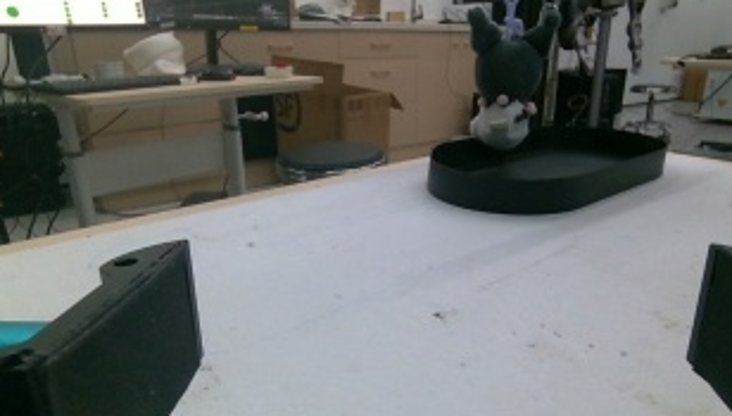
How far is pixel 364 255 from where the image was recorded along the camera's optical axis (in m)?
0.34

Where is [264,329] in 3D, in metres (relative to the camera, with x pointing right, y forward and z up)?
(-0.050, 0.255, -0.060)

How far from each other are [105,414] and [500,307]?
230 mm

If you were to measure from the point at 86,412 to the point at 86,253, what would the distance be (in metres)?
0.33

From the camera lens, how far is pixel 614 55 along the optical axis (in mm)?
3668

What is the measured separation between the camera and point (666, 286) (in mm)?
286

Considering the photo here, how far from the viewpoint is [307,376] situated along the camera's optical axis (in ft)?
0.71

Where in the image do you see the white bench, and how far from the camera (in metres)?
(424,307), 0.270 metres

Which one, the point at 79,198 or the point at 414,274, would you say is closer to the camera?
the point at 414,274

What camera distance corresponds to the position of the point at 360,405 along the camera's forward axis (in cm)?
19.9

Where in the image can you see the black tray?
[547,169]

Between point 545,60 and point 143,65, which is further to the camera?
point 143,65

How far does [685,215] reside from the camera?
15.78 inches

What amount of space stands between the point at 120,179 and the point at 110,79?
0.42 metres

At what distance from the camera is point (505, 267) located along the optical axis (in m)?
0.32

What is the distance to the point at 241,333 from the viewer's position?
252 millimetres

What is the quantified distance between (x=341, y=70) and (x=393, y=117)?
0.95 m

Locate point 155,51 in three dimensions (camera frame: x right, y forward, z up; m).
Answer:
(-0.679, 1.729, 0.506)

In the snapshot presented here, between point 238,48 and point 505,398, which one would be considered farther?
point 238,48
